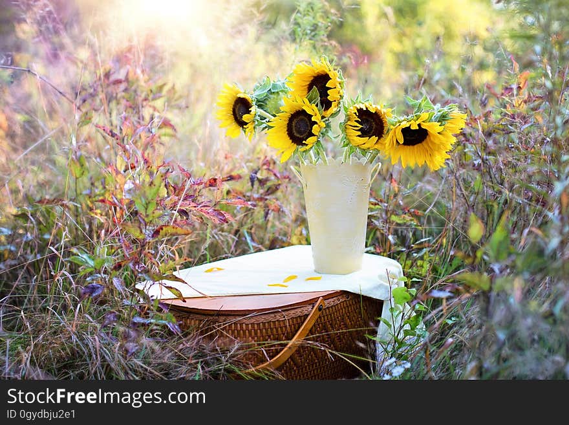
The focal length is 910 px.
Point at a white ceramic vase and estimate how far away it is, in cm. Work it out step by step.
Pixel: (337, 213)
Endpoints: (337, 160), (337, 273)
Size in pixels = 273 - 160 = 113 px
Physical size: about 23.3 cm
Distance from the camera = focal length * physical size / size in pixels = 910 * 23.3 / 113 = 187.6 cm
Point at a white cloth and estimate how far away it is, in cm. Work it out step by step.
Pixel: (277, 274)
Endpoints: (137, 286), (401, 272)
Size in pixels = sqrt((401 - 137)^2 + (286 - 272)^2) = 264 px
Physical size: about 55.0 cm
Distance from the camera = focal length * physical size / size in pixels = 910 * 55.0 / 264 = 189.6 cm
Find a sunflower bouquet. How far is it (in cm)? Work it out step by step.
Pixel: (317, 111)
Endpoints: (218, 101), (455, 138)
Size in pixels = sqrt((455 - 218)^2 + (138 - 101)^2) = 240 px
Physical size: about 47.1 cm
Distance from the camera = focal length * physical size / size in pixels = 910 * 47.1 / 240 = 178.6 cm
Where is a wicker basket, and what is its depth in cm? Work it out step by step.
Pixel: (289, 331)
Endpoints: (177, 317), (371, 341)
Size in pixels = sqrt((371 - 177)^2 + (341 - 317)^2) = 195 px
Physical size: about 37.5 cm
Distance from the camera = focal length * physical size / size in pixels = 910 * 37.5 / 195 = 175.0 cm
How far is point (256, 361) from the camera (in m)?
1.721
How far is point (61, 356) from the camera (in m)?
1.762
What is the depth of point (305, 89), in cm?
180.5
